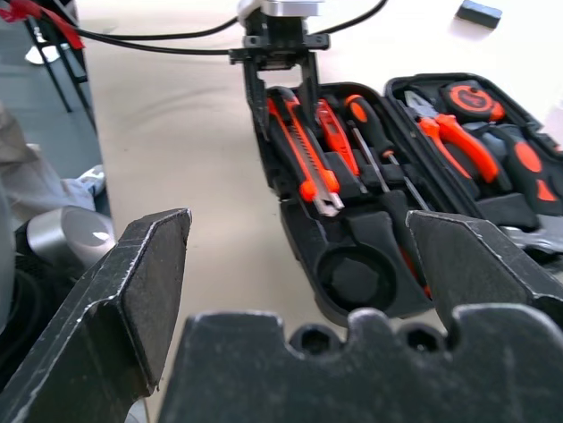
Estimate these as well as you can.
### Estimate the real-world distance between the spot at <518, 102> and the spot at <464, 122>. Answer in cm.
8.8 centimeters.

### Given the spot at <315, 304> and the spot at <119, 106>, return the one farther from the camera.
The spot at <119, 106>.

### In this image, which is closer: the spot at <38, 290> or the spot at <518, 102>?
The spot at <38, 290>.

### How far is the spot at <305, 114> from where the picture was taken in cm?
32.1 centimeters.

